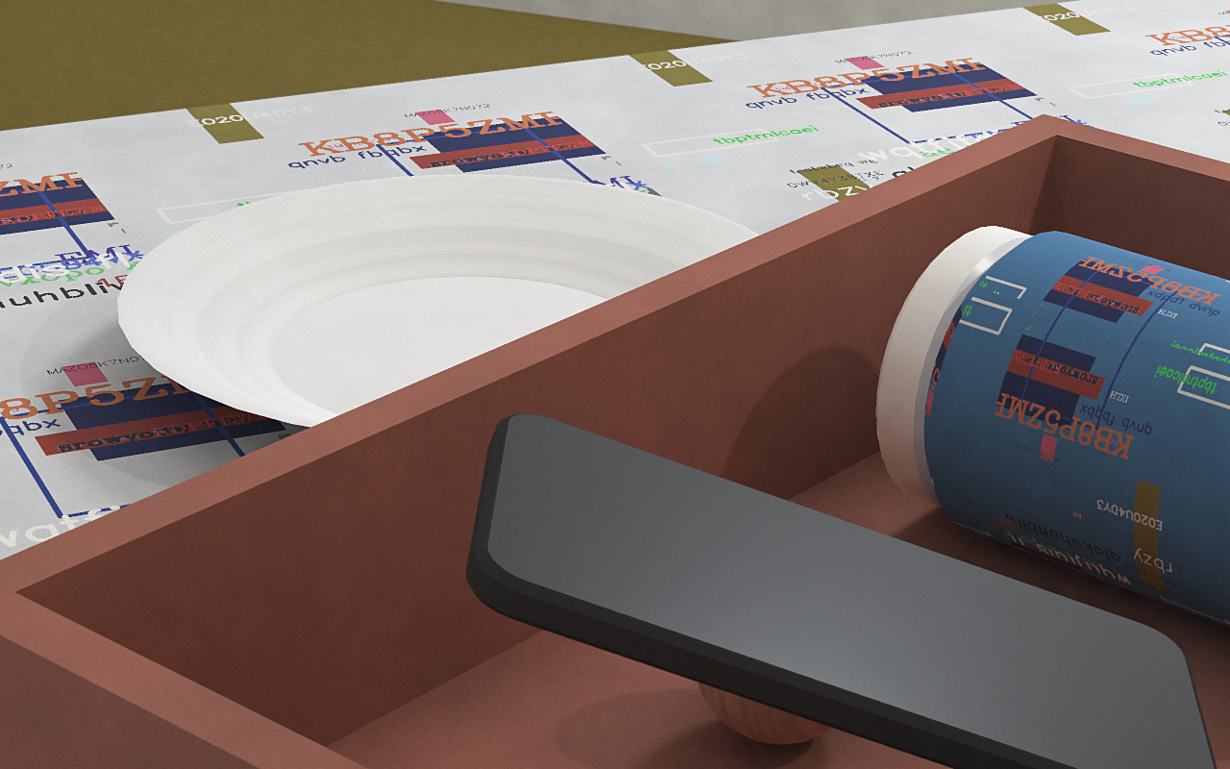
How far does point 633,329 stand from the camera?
2.350ft

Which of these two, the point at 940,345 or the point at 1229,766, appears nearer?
the point at 1229,766

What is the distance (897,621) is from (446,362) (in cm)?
30.9

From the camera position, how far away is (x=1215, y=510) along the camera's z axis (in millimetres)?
687

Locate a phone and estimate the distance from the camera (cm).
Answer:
(819, 612), 57.3 cm

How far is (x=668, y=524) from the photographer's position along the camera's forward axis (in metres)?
0.583

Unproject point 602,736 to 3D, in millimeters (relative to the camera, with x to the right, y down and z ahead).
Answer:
(-3, 80, 677)

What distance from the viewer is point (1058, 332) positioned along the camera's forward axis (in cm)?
71.8

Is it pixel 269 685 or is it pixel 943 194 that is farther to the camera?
pixel 943 194

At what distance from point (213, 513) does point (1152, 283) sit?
242 millimetres

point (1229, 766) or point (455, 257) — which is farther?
point (455, 257)

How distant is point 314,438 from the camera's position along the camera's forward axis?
65.1 centimetres

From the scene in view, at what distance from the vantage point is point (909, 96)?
1.110 metres

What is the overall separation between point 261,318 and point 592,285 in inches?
4.10

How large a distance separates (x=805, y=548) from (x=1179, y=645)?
0.163 metres

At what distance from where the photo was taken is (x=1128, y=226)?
0.839 m

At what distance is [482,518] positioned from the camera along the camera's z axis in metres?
0.560

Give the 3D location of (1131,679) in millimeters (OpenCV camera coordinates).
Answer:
(104, 59, 595)
